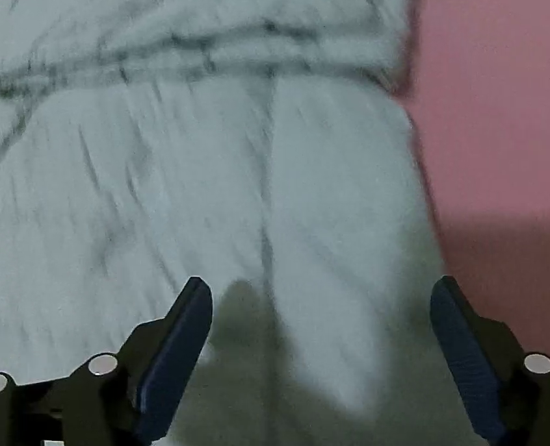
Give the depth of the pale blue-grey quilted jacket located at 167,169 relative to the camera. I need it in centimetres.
15.7 centimetres from the camera.

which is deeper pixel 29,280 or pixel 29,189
Pixel 29,189 is further.

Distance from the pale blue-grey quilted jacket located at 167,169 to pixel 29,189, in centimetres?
It comes to 6.9 centimetres.

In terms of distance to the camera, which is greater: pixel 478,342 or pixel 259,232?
Looks like pixel 259,232.

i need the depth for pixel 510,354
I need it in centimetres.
Its depth is about 7.3 centimetres.

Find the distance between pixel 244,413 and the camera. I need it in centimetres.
Estimated at 10.9 centimetres.

